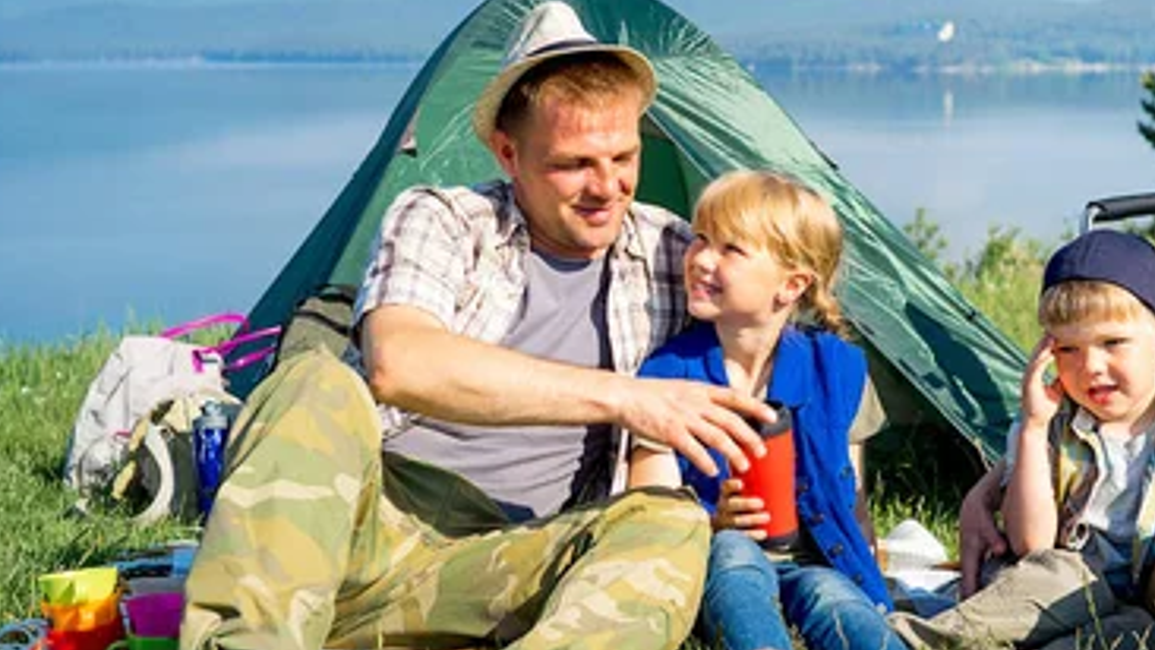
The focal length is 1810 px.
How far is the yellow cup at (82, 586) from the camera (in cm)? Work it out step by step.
Opposite edges: (38, 591), (118, 581)
Real size ~ 14.7 cm
Size in the image = sqrt((118 - 38)**2 + (591 - 581)**2) = 81 px
Distance from the camera = focal length * real size / size in the image = 1810 * 14.7 / 81 = 328.5 cm
